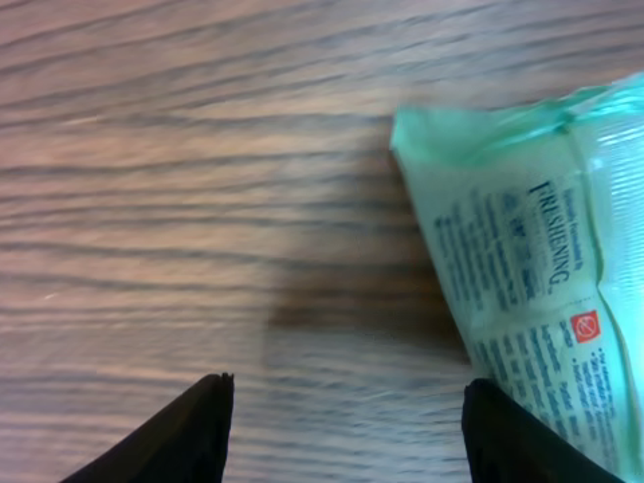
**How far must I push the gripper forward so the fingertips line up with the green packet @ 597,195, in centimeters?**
2 cm

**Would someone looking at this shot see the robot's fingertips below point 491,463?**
No

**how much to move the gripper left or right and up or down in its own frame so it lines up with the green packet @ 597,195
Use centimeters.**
Right: 5 cm; up: 4 cm

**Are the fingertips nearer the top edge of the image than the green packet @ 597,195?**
No

